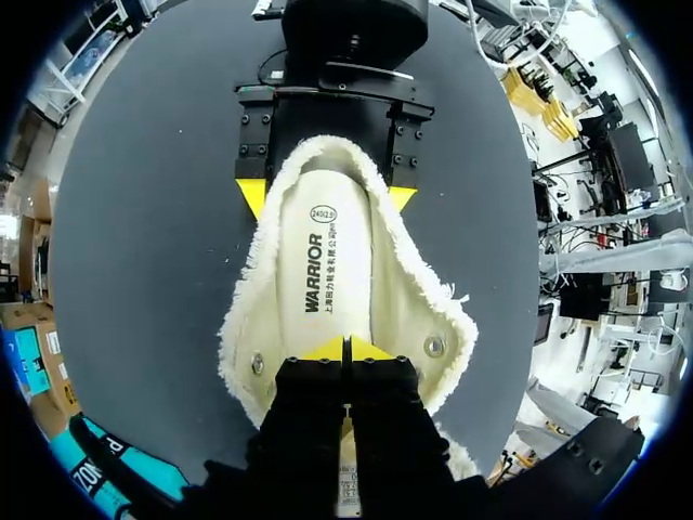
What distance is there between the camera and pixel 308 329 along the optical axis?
0.447 ft

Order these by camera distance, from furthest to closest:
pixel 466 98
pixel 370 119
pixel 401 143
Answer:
pixel 466 98 → pixel 370 119 → pixel 401 143

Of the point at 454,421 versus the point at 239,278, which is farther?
the point at 454,421

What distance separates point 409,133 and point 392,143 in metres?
0.01

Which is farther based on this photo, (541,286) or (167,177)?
(541,286)

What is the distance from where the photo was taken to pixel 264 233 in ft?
0.36

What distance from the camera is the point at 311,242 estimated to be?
0.15 meters

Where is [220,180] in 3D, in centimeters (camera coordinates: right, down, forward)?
(-10.4, -6.0, 15.8)

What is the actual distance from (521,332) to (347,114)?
1.010ft

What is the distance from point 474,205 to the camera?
0.20m

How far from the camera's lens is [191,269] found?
0.15m

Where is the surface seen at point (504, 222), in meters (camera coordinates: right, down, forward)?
(0.170, -0.035, 0.207)

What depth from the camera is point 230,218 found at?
159 millimetres

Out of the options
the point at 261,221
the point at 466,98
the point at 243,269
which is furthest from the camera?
the point at 466,98

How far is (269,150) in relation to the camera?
13.2 cm

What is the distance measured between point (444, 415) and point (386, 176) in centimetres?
24.1

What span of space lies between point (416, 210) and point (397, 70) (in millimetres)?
172

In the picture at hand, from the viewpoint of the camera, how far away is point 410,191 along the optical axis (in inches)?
5.95

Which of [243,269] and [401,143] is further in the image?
[243,269]

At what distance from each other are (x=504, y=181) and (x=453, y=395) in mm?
244

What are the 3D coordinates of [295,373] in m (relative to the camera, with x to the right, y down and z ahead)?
(-0.019, 0.042, 0.072)

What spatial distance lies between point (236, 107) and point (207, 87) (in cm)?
5.9

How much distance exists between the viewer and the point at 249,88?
0.11 metres
